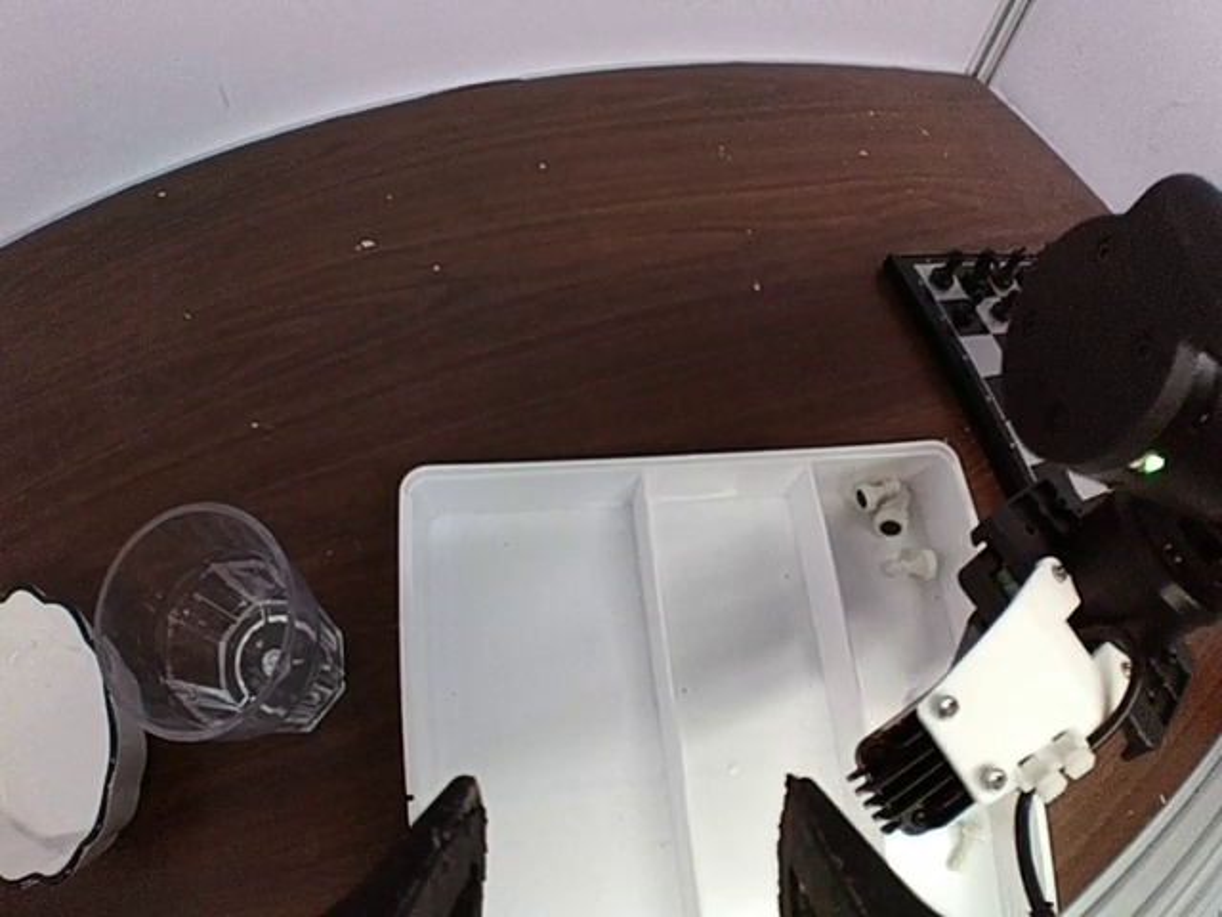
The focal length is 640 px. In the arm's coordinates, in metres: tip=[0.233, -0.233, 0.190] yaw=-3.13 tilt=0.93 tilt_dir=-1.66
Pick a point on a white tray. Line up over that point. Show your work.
White tray: pixel (642, 639)
Where the gripper would land: (578, 803)
Error right in the image ≈ 0.027 m
Error up in the image ≈ 0.075 m
Image right, in the arm's axes = (cos(yaw), sin(yaw)) = (cos(-3.13), sin(-3.13)) = (-1.000, -0.012)
Image up, in the arm's axes = (-sin(yaw), cos(yaw)) = (0.012, -1.000)
Move = error right * image right + error up * image up = 0.027 * (-1.000, -0.012) + 0.075 * (0.012, -1.000) = (-0.026, -0.075) m
New position = tip + move = (0.233, -0.233) + (-0.026, -0.075) = (0.207, -0.308) m
Distance to move = sqrt((-0.026)^2 + (-0.075)^2) = 0.079 m
Lined up to begin with (within 0.02 m)? 0.079 >= 0.02, so no
